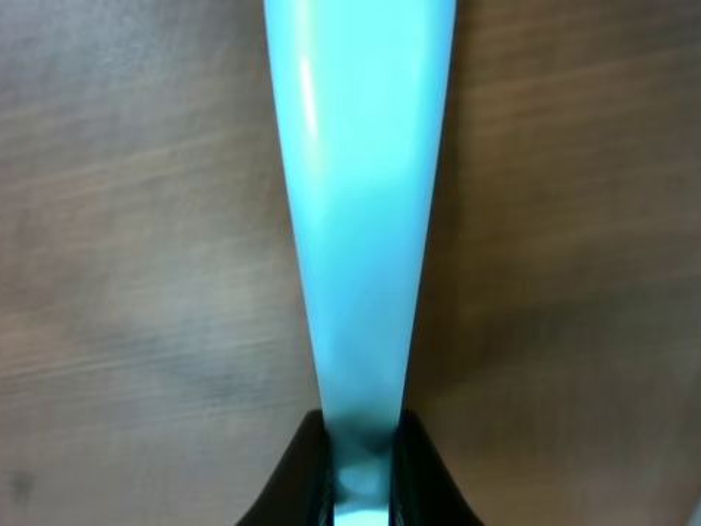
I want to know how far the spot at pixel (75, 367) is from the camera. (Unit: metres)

0.099 metres

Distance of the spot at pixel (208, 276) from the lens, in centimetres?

8.5 centimetres

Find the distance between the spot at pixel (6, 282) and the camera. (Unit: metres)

0.087 metres

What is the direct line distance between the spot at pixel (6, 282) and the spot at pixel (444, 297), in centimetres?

8.0 centimetres

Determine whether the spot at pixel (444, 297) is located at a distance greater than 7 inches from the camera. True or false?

false

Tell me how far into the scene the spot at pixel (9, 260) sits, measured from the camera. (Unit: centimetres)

8.5 centimetres

